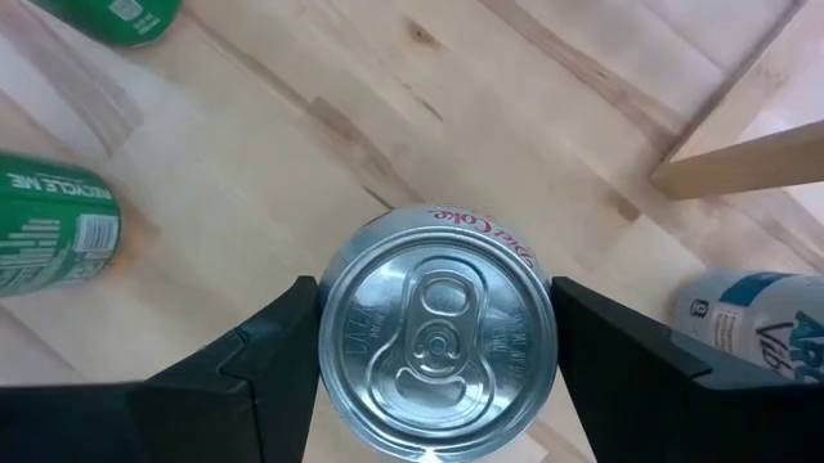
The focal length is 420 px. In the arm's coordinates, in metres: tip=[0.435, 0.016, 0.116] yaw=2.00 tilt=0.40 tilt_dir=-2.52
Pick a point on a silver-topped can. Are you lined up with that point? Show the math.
Silver-topped can: at (439, 341)
Spot straight below the gripper: (449, 299)
Gap right in the image ≈ -0.002 m
Gap up in the image ≈ -0.008 m
Image right, in the arm's axes = (cos(yaw), sin(yaw)) = (cos(2.00), sin(2.00)) = (-0.416, 0.909)
Image up, in the arm's axes = (-sin(yaw), cos(yaw)) = (-0.909, -0.416)
Move = gap right × image right + gap up × image up = -0.002 × (-0.416, 0.909) + (-0.008) × (-0.909, -0.416) = (0.008, 0.002) m
Goal = tip + move = (0.435, 0.016) + (0.008, 0.002) = (0.443, 0.018) m
Distance to move = √(0.008² + 0.002²) = 0.008 m
Lined up (within 0.02 m)? 0.008 < 0.02, so yes
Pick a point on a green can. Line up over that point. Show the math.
Green can: at (61, 220)
Spot straight below the gripper: (449, 299)
Gap right in the image ≈ -0.166 m
Gap up in the image ≈ 0.024 m
Image right, in the arm's axes = (cos(yaw), sin(yaw)) = (cos(2.00), sin(2.00)) = (-0.416, 0.909)
Image up, in the arm's axes = (-sin(yaw), cos(yaw)) = (-0.909, -0.416)
Move = gap right × image right + gap up × image up = -0.166 × (-0.416, 0.909) + 0.024 × (-0.909, -0.416) = (0.047, -0.161) m
Goal = tip + move = (0.435, 0.016) + (0.047, -0.161) = (0.482, -0.145) m
Distance to move = √(0.047² + (-0.161)²) = 0.168 m
Lined up before the move (within 0.02 m)? 0.168 ≥ 0.02, so no
